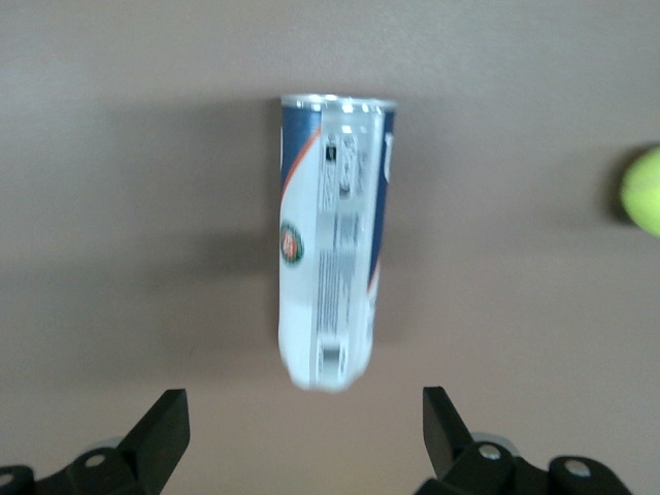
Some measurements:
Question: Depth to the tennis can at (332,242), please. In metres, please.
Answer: 0.252 metres

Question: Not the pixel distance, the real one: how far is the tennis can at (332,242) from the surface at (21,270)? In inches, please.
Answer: 11.4 inches

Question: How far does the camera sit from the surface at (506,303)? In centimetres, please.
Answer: 34.4 centimetres

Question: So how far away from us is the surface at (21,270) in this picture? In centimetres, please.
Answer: 34.5 centimetres

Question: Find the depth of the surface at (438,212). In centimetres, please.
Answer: 31.5 centimetres

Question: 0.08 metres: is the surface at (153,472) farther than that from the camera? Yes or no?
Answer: yes

